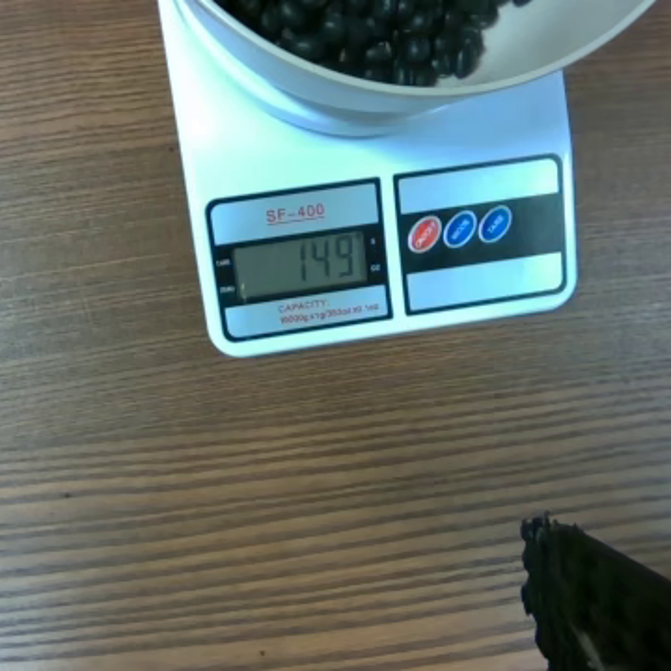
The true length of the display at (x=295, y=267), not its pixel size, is 51 millimeters.
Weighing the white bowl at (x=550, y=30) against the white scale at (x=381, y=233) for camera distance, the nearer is the white bowl.
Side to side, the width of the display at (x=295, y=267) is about 21 millimeters.
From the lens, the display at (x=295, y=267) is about 237 millimeters away.
